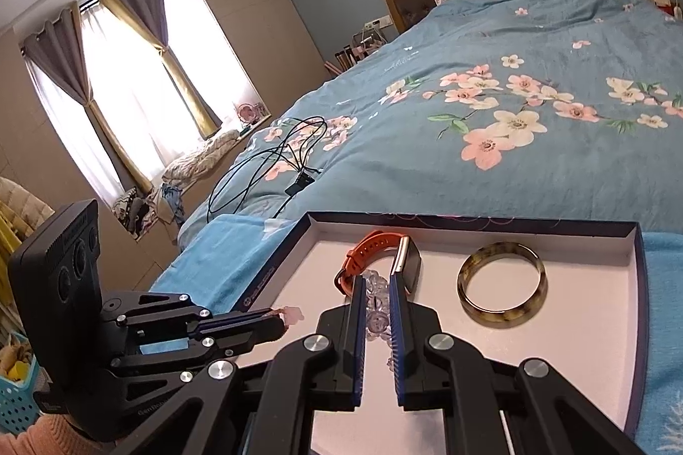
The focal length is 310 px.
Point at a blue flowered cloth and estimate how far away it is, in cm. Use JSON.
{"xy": [550, 97], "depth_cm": 49.0}
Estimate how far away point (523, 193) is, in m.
0.349
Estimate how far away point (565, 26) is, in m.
0.853
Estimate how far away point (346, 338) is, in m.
0.082
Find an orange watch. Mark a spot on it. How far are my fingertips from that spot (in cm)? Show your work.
Where the fingertips would meet: pixel (377, 293), depth ≈ 12.9 cm
Orange watch: pixel (361, 256), depth ≈ 26.2 cm
Ahead = object depth - fingertip depth = 26.2 - 12.9 = 13.3 cm
Right of the fingertips ≈ -1.3 cm
Down from the fingertips ≈ 0.4 cm
Straight-line distance = √(ahead² + right² + down²) = √(13.3² + (-1.3)² + 0.4²) = 13.4 cm
